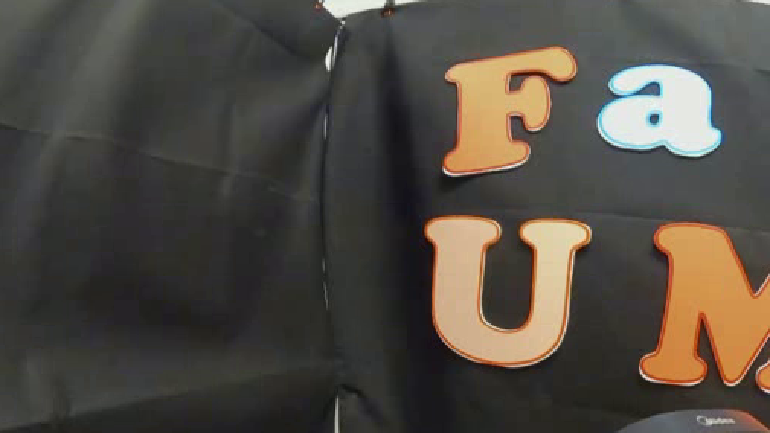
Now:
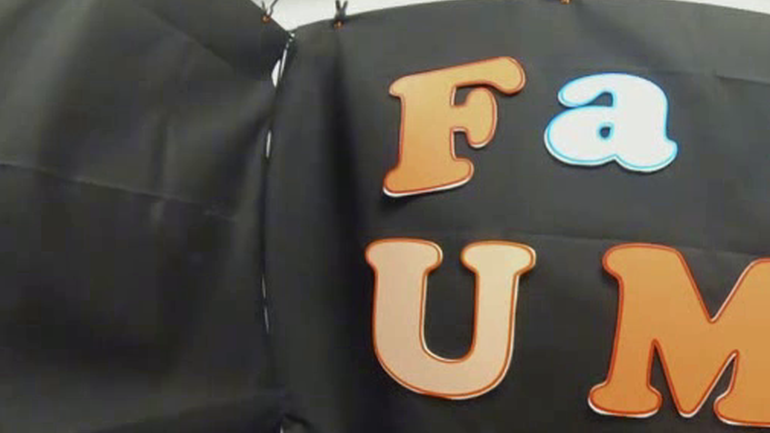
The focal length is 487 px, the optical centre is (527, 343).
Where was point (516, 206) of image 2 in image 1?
[569, 187]
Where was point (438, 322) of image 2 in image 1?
[495, 294]
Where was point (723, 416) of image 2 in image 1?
[764, 386]
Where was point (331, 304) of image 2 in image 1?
[388, 278]
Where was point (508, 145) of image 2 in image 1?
[561, 130]
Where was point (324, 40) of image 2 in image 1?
[374, 27]
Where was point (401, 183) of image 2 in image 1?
[460, 164]
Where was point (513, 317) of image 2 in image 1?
[568, 290]
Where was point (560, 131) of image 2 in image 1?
[611, 118]
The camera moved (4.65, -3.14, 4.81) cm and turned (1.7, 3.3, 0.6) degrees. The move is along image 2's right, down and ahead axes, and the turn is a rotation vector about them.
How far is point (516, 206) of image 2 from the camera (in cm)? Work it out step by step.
Same point in image 1: (569, 187)
Lens distortion: too large to triangulate
Depth ≈ 80.3 cm
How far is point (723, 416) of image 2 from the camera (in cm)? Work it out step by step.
Same point in image 1: (764, 386)
Lens distortion: too large to triangulate
Depth ≈ 75.8 cm
